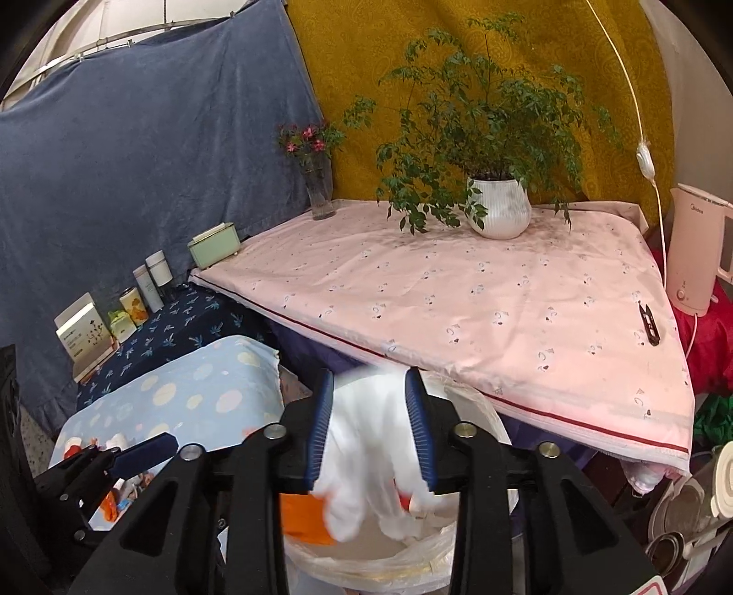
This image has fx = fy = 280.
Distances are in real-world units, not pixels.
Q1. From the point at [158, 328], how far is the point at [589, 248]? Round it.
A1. about 123 centimeters

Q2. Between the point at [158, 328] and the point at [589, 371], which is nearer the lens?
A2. the point at [589, 371]

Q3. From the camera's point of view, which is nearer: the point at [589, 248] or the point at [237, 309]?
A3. the point at [589, 248]

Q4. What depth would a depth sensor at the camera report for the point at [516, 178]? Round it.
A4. about 39 centimeters

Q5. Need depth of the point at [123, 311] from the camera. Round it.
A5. about 77 centimeters

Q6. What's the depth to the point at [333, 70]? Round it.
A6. about 77 centimeters

